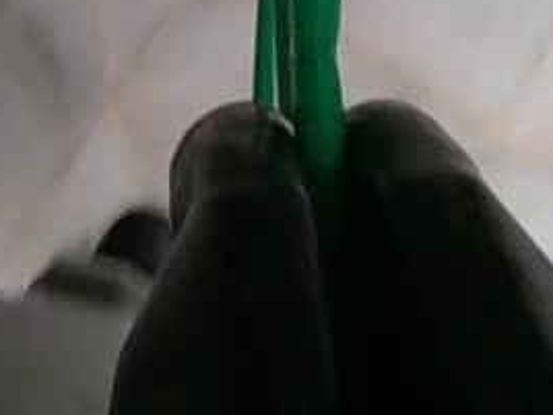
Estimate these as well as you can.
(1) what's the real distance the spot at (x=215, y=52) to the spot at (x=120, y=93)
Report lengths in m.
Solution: 0.078 m
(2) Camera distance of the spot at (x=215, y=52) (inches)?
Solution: 24.2 in
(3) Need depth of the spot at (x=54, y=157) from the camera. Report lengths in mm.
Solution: 612 mm
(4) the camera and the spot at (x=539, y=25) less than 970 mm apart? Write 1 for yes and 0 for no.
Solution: 1
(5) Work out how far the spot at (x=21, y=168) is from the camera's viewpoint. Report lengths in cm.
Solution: 61.1 cm
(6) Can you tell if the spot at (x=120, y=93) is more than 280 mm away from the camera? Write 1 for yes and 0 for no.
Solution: 1
